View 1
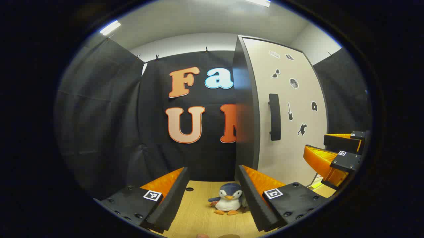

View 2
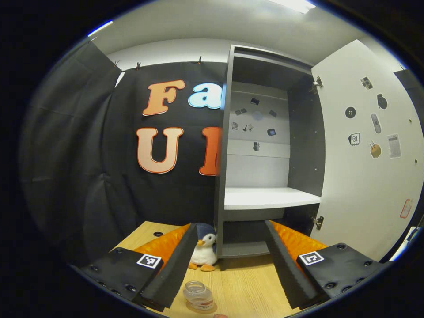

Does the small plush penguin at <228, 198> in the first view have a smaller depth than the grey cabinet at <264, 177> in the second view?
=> yes
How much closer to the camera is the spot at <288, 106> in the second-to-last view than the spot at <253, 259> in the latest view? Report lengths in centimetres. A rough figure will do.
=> 16 cm
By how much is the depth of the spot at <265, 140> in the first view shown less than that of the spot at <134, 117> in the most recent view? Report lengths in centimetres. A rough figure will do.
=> 54 cm
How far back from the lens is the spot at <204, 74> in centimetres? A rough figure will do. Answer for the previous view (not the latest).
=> approximately 81 cm
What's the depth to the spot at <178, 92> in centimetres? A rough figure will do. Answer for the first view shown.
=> approximately 79 cm
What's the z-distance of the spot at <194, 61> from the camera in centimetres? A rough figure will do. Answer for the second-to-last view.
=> approximately 83 cm
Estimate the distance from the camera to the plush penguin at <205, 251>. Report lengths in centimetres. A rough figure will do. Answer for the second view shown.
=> approximately 40 cm
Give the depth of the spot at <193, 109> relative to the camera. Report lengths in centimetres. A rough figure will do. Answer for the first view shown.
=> approximately 76 cm
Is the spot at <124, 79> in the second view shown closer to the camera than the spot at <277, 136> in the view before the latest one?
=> no
